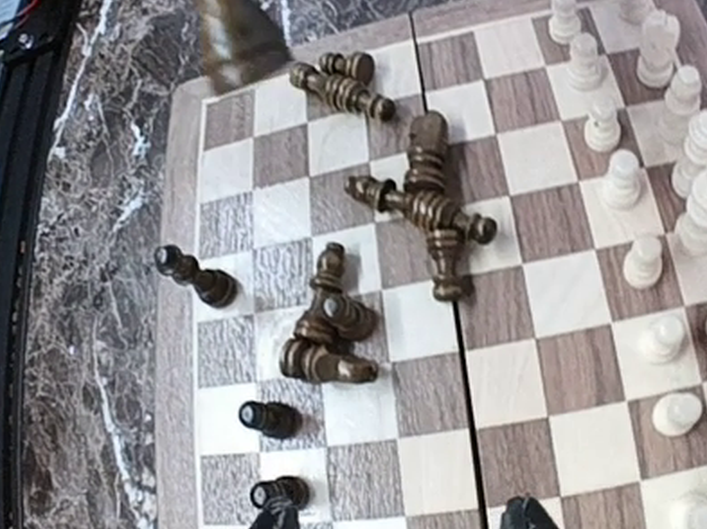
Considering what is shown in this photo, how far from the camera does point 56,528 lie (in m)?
0.299

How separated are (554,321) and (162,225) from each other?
197 millimetres

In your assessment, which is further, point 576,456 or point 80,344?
point 80,344

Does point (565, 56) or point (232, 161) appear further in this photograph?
point (232, 161)

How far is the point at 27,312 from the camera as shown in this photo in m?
0.355

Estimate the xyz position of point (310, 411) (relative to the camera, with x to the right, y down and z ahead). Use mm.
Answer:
(-18, 60, 249)

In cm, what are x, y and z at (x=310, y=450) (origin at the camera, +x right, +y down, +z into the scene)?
(-1.8, 7.6, 24.3)

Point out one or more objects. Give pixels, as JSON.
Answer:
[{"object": "standing dark pawns", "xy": [286, 492]}]

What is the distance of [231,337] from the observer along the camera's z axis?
27.2 centimetres

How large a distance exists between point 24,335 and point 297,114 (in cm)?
22.2

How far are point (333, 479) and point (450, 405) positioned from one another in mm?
55

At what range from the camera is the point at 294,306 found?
26.6cm

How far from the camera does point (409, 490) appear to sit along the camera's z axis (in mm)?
225

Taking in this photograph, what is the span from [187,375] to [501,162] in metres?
0.169

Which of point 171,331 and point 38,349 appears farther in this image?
point 38,349

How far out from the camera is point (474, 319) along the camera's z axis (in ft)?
0.782

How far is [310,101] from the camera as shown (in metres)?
0.301

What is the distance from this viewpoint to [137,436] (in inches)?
11.83
